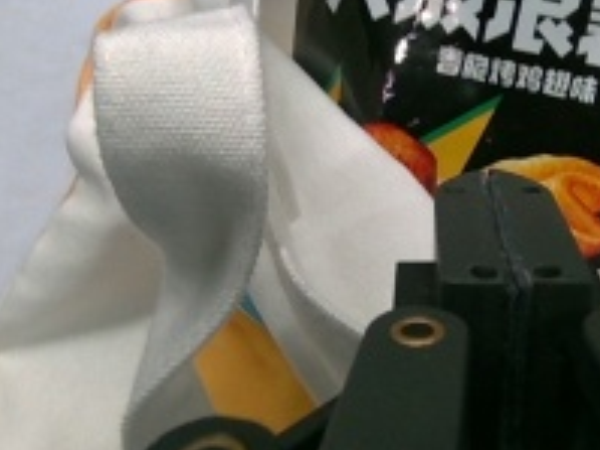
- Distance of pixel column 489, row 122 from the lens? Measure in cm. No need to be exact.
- The camera is 16 cm from pixel column 489, row 122.
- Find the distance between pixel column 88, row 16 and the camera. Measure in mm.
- Pixel column 88, row 16 sits about 378 mm away.
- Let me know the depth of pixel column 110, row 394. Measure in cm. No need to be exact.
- Roughly 23 cm.
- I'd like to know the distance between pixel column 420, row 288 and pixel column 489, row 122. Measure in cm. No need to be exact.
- 9 cm
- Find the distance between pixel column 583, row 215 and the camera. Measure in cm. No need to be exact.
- 15 cm, roughly.
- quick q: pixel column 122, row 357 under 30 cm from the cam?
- yes
